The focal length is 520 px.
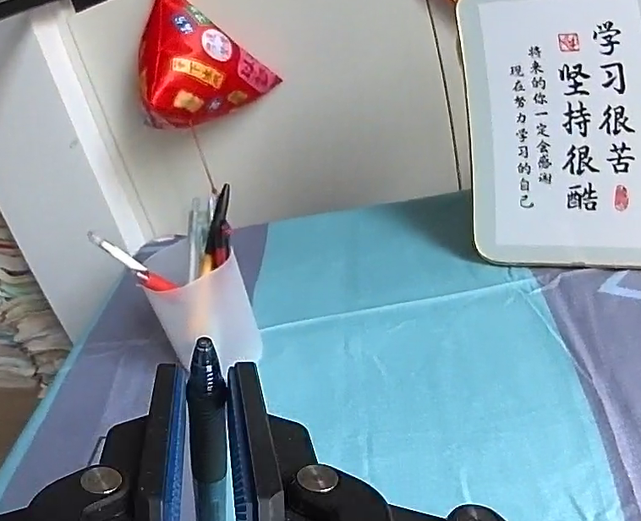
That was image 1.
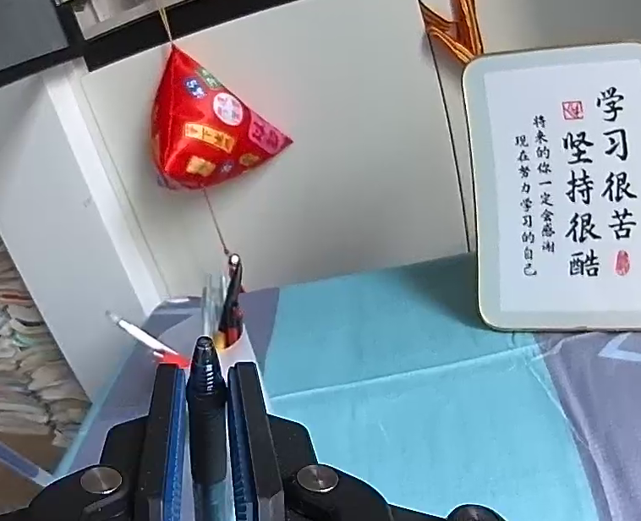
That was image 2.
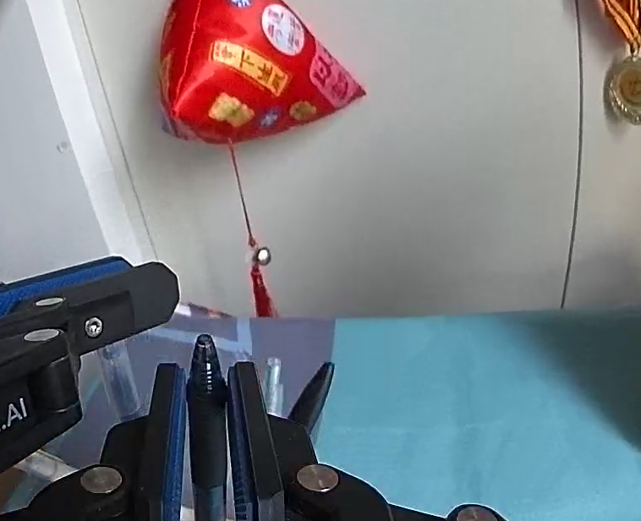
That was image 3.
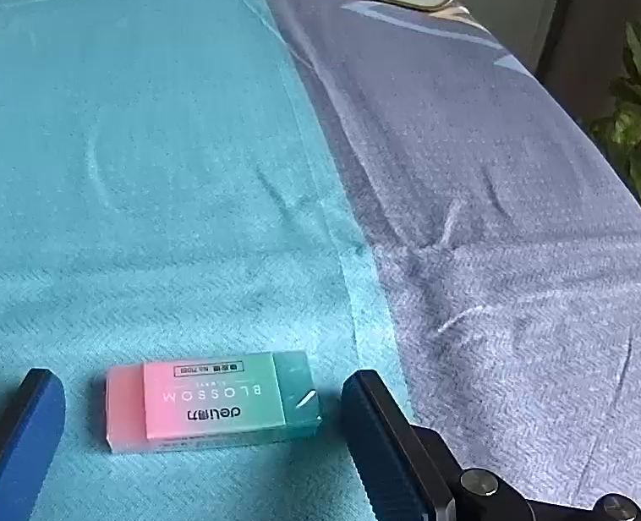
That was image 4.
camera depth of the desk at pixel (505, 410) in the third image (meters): 0.294
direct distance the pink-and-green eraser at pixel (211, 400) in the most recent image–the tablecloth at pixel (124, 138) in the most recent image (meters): 0.119
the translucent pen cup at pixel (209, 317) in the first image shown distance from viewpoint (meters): 0.365
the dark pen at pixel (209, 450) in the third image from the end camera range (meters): 0.110
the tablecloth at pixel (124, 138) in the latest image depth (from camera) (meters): 0.186
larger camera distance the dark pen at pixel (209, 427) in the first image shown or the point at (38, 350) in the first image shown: point at (38, 350) in the first image shown
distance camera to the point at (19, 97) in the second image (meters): 0.663
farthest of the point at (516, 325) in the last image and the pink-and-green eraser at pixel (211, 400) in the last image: point at (516, 325) in the last image
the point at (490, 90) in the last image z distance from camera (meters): 0.259
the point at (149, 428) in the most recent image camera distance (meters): 0.104
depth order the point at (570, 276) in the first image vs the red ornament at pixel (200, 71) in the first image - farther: red ornament at pixel (200, 71) in the first image
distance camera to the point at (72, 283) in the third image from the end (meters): 0.831
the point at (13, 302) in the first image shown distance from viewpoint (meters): 1.044
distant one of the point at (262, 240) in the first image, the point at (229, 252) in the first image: point at (262, 240) in the first image
